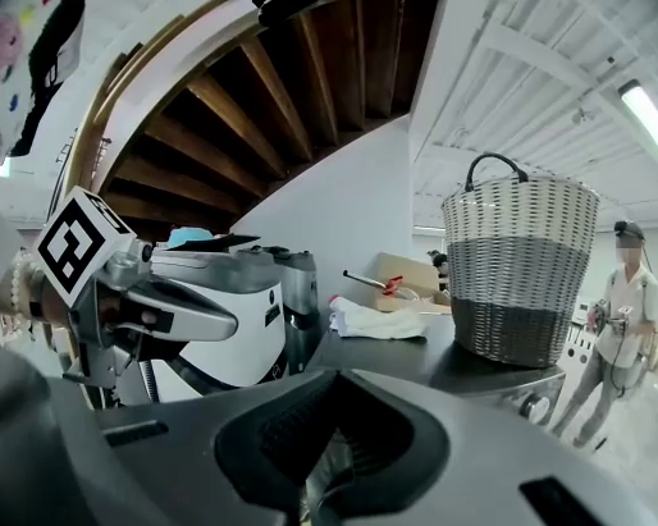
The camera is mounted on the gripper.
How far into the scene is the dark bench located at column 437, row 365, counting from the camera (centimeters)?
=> ~34.7 centimeters
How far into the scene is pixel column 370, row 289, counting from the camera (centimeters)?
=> ~178.1 centimeters
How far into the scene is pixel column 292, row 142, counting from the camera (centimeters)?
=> ~139.2 centimeters
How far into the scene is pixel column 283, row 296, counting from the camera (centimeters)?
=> ~119.5 centimeters
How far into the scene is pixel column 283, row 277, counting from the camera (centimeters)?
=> ~119.9 centimeters
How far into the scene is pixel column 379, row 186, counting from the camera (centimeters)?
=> ~167.6 centimeters
